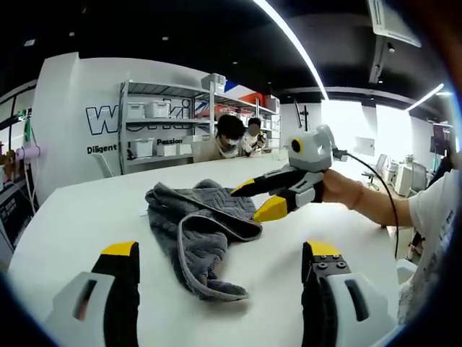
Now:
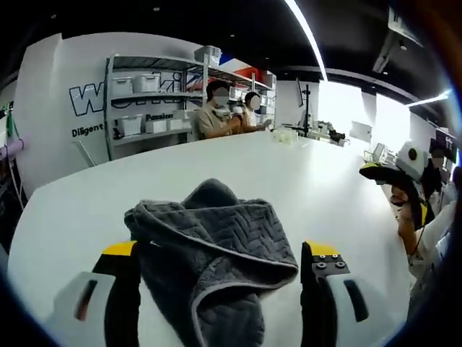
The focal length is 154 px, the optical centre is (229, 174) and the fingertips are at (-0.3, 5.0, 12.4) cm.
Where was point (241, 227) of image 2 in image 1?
[220, 197]
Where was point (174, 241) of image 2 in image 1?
[176, 199]
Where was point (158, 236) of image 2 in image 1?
[167, 199]
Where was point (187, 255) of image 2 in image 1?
[183, 206]
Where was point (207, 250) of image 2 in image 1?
[196, 205]
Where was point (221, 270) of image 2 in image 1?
[203, 214]
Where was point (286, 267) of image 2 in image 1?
[252, 224]
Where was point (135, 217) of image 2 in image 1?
[154, 191]
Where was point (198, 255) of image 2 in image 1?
[190, 207]
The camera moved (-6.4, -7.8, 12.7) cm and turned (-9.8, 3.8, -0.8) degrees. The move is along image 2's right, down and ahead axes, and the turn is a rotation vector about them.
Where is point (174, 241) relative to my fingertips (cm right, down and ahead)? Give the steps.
In image 1: (176, 199)
Lens distortion: too large to triangulate
Depth by eye ~ 17.4 cm
Right of the camera ~ -7.1 cm
Down from the camera ~ 8.5 cm
Offset = (right, down, depth) - fingertips = (-7.1, 8.5, 17.4) - (-0.3, 5.0, 12.4) = (-6.8, 3.5, 5.0) cm
Would the fingertips close on that exact spot? no
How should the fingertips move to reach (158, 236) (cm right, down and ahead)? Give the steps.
In image 1: (167, 199)
Lens distortion: too large to triangulate
Depth by eye ~ 18.0 cm
Right of the camera ~ -9.7 cm
Down from the camera ~ 8.4 cm
Offset = (right, down, depth) - fingertips = (-9.7, 8.4, 18.0) - (-0.3, 5.0, 12.4) = (-9.4, 3.4, 5.6) cm
Would the fingertips close on that exact spot? no
